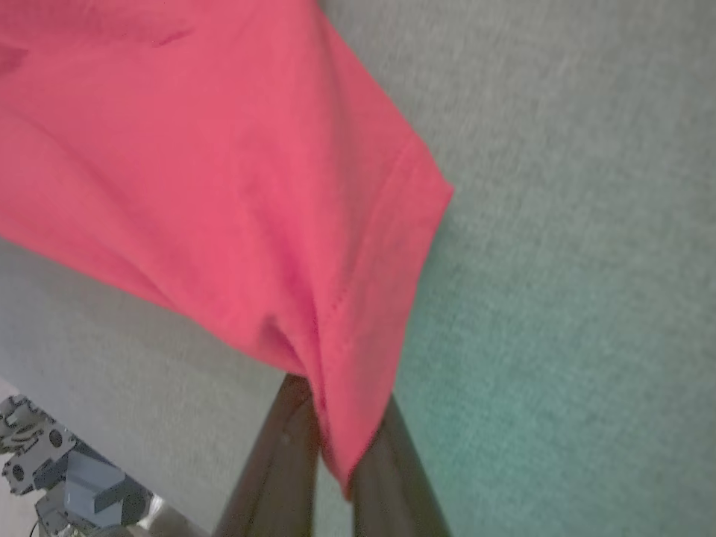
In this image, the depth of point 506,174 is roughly 132 millimetres.
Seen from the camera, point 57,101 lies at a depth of 181 millimetres.
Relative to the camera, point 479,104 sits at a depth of 136 millimetres.
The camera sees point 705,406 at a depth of 116 millimetres.
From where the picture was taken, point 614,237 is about 124 millimetres away.
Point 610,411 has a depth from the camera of 122 millimetres.
